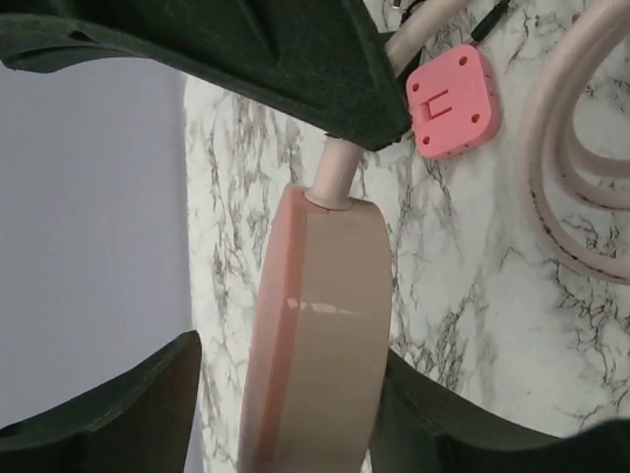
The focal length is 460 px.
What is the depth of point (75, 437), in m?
0.07
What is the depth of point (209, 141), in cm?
58.9
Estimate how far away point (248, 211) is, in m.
0.53
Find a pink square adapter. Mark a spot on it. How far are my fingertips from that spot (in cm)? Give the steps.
Where the fingertips would meet: pixel (278, 345), depth ≈ 14.9 cm
Pink square adapter: pixel (455, 112), depth ≈ 30.4 cm
Ahead = object depth - fingertip depth = 30.4 - 14.9 = 15.5 cm
Right of the fingertips ≈ 11.1 cm
Down from the fingertips ≈ -13.5 cm
Straight-line distance = sqrt(ahead^2 + right^2 + down^2) = sqrt(15.5^2 + 11.1^2 + (-13.5)^2) = 23.4 cm
